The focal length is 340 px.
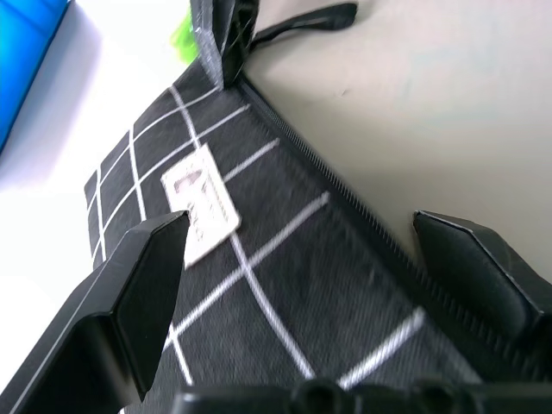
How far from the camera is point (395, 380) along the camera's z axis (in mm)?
79

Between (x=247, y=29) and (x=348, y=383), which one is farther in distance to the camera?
(x=247, y=29)

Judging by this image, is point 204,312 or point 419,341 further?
point 204,312

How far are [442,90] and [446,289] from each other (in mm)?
68

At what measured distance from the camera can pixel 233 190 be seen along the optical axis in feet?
0.410

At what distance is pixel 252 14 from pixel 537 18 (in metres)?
0.113

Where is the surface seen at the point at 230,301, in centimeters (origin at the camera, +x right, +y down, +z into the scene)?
(-1.5, 2.9, 10.8)

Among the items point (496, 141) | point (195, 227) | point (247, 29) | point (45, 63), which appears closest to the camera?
point (496, 141)

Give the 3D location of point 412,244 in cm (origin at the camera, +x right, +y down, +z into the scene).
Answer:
(4.0, 1.0, 9.9)

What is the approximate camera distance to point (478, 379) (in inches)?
2.77

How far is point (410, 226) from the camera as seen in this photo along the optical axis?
0.330 feet

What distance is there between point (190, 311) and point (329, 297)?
49mm

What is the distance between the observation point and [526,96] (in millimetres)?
98

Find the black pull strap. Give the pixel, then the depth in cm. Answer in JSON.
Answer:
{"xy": [310, 16], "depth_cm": 15.2}

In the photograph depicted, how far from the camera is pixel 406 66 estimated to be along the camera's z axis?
122 mm

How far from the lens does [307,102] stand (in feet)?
0.455

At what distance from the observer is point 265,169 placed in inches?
4.85

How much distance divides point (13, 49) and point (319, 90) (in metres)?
0.355
